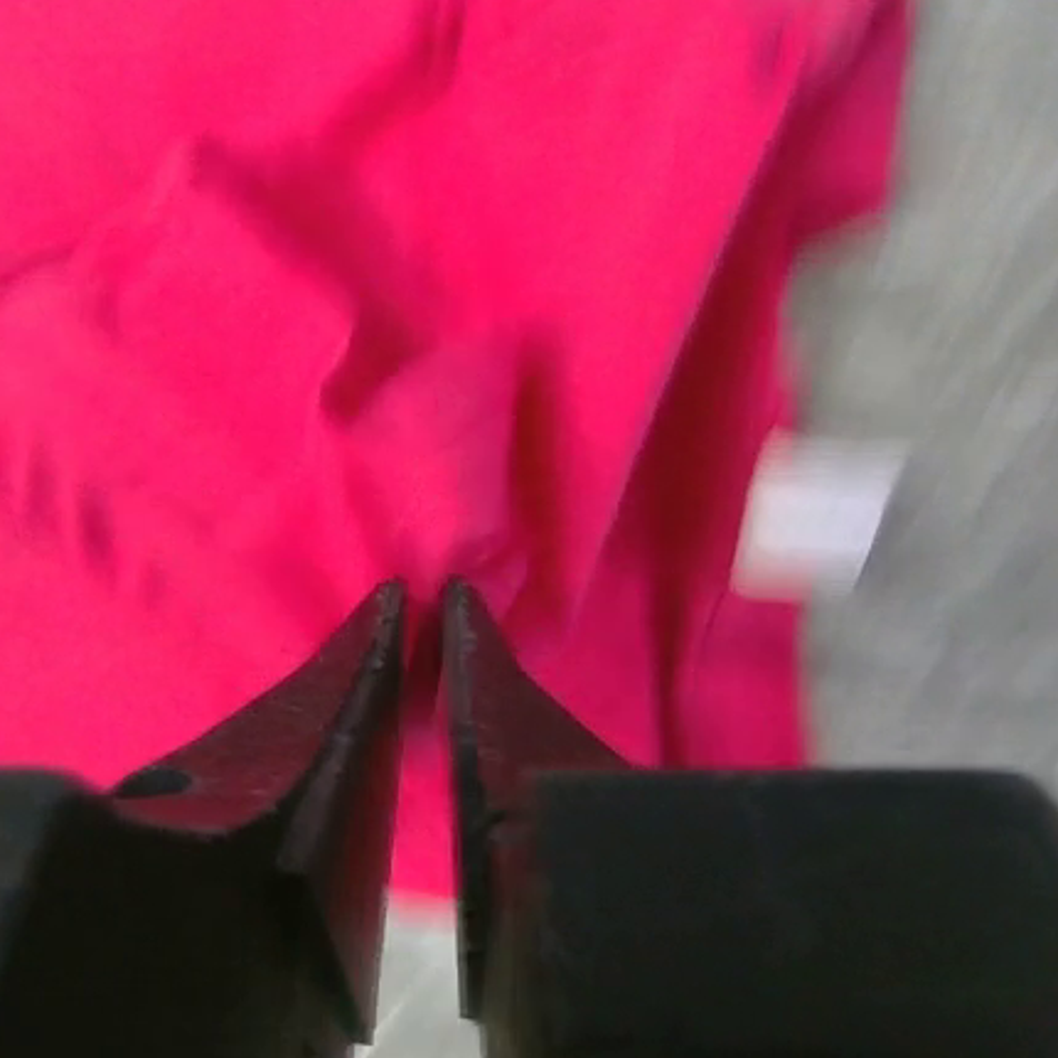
1. Someone sees this photo reflected in a mirror. Which half, right or left, should they look at to find the white label at <818, 493>? Answer in JSON.
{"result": "left"}
2. If the two vertical halves of the frame changed places, would the part of the cloth at <124, 308> be found to the right of the centre line? Answer in JSON.
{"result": "yes"}
3. To turn away from the cloth at <124, 308>, should the wrist camera pan right or left? Answer in JSON.
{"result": "right"}
